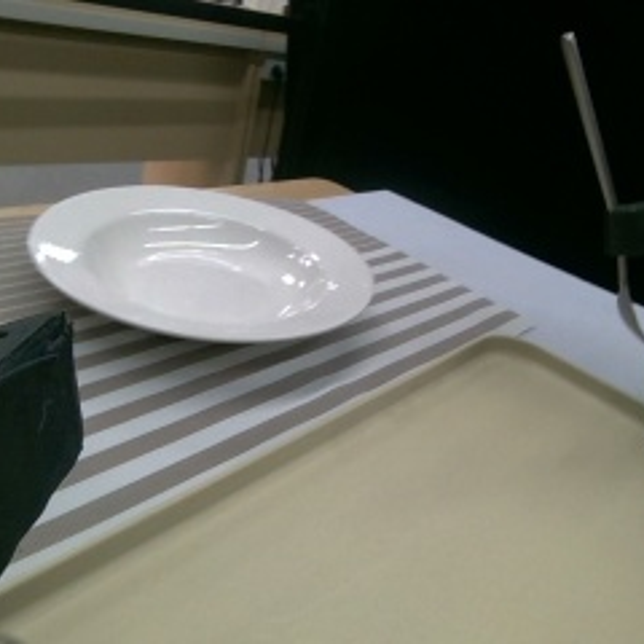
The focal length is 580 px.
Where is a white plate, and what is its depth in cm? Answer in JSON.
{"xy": [205, 266], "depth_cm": 41.5}
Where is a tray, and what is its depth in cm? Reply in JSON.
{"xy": [476, 516], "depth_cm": 26.4}
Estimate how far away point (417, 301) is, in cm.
45.1
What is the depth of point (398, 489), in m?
0.267
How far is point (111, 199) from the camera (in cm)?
41.1
